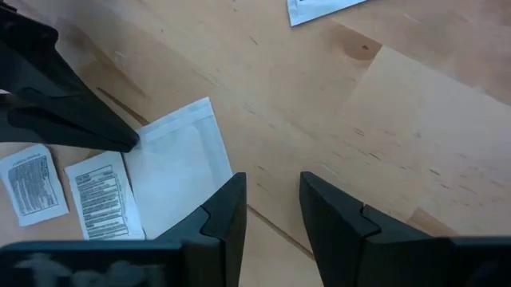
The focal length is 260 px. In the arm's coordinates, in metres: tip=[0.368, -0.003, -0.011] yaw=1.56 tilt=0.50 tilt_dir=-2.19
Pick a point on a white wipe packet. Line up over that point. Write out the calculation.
White wipe packet: pixel (27, 167)
Where the gripper would land: (279, 187)
Error right in the picture ≈ -0.168 m
Error up in the picture ≈ -0.003 m
Picture right, in the arm's axes = (cos(yaw), sin(yaw)) = (cos(1.56), sin(1.56)) = (0.011, 1.000)
Picture up, in the arm's axes = (-sin(yaw), cos(yaw)) = (-1.000, 0.011)
Move = error right × picture right + error up × picture up = -0.168 × (0.011, 1.000) + (-0.003) × (-1.000, 0.011) = (0.001, -0.168) m
Target = tip + move = (0.368, -0.003) + (0.001, -0.168) = (0.369, -0.171) m
Distance to move = √(0.001² + (-0.168)²) = 0.168 m
Lined up before the move (within 0.02 m)? 0.168 ≥ 0.02, so no
